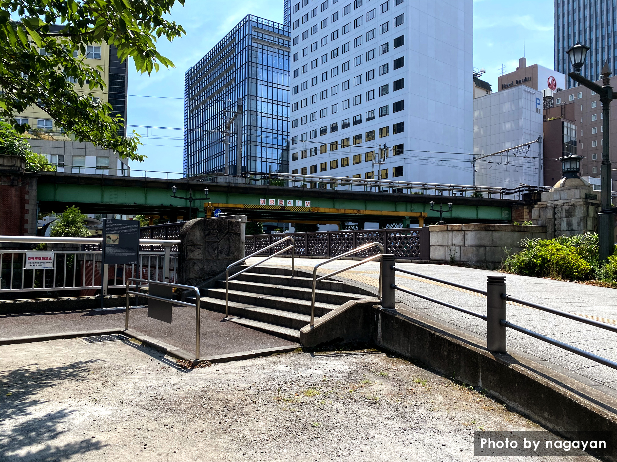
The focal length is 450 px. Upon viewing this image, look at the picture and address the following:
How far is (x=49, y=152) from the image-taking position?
2269 inches

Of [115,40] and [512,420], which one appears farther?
[115,40]

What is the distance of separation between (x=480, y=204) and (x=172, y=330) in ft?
158

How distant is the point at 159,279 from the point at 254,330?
638 cm

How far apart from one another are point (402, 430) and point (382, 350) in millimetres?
2827

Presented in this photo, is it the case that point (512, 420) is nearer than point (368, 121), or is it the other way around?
point (512, 420)

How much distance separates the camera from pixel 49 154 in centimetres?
5775

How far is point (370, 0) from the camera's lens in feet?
245

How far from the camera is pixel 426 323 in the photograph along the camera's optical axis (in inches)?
240

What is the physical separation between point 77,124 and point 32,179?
89.0 ft

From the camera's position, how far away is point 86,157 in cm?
5975

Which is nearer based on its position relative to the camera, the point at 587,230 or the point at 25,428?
the point at 25,428

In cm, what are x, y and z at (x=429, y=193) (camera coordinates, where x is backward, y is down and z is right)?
(-5722, -483, 1549)

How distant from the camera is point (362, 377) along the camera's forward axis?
5.53m

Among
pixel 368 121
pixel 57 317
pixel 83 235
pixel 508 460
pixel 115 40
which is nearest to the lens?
pixel 508 460

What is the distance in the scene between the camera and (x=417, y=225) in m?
55.3

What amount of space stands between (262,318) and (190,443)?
4879 mm

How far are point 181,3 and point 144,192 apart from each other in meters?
34.8

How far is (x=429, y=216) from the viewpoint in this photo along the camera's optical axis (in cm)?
5044

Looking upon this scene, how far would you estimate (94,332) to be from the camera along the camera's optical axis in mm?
7828

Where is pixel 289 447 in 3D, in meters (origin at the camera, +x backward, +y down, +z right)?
(-3.69, 1.79, -0.15)

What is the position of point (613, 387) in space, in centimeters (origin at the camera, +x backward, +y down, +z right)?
(-426, 150, 291)

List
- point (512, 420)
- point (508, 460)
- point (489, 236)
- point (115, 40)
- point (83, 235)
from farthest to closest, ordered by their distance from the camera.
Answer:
point (83, 235) → point (489, 236) → point (115, 40) → point (512, 420) → point (508, 460)
